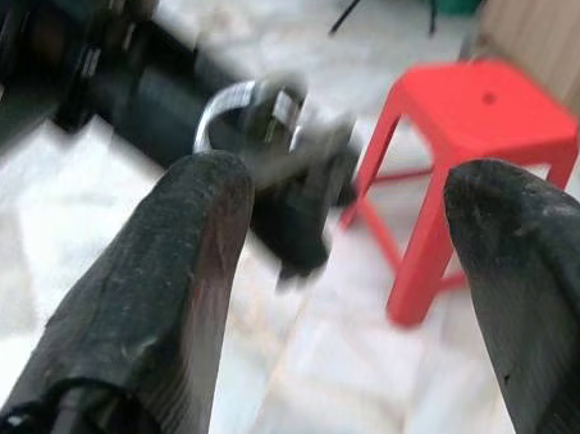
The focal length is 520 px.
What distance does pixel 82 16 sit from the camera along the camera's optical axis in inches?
4.80

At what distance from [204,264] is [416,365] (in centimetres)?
97.1

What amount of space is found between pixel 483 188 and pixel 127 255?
0.06m

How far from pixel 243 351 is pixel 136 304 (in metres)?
0.94

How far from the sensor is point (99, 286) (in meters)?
0.06

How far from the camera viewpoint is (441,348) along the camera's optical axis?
99.3 cm

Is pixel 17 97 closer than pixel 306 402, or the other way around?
pixel 17 97

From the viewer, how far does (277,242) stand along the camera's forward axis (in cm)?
13.5

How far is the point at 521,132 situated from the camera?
2.627ft

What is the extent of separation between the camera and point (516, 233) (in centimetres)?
7.0

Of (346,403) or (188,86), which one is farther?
(346,403)

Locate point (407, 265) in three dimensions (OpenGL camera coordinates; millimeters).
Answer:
(218, -89, -934)

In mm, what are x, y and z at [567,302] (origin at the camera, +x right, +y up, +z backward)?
(33, -10, -58)

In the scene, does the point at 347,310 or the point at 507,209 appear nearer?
the point at 507,209

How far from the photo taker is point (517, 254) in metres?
0.07

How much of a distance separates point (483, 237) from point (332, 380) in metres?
0.90

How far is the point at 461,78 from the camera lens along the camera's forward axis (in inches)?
35.59

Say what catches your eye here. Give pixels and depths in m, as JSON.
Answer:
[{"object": "stool", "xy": [475, 117], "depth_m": 0.822}]
